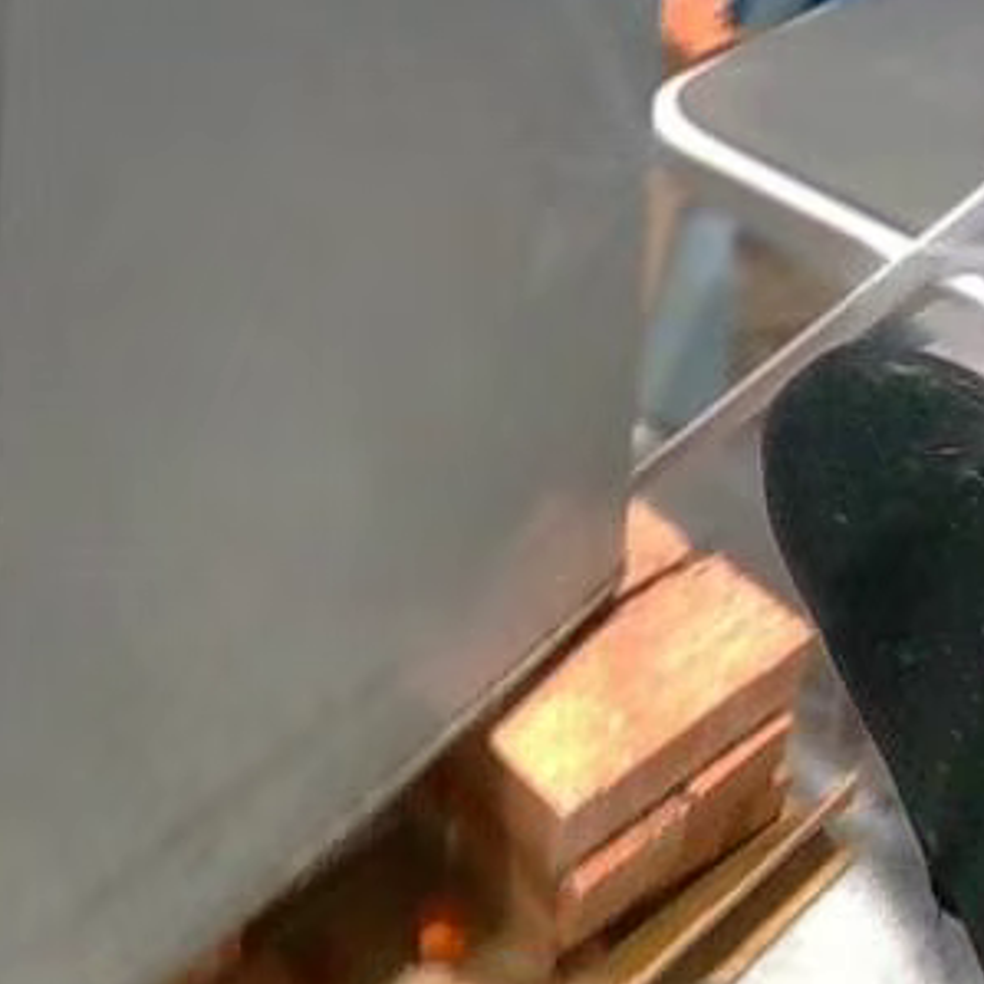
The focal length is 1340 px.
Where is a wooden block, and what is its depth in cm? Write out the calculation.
Position in the image: (682, 669)
Edges: (493, 812), (776, 602)
Apparent span = sqrt((776 - 493)^2 + (812 - 602)^2) = 352 px
Physical span: about 21.4 cm
Depth = focal length * physical span / apparent span = 1340 * 21.4 / 352 = 81.5 cm
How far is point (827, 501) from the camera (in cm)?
9.6
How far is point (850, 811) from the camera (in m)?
0.890
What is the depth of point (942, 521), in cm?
8.0
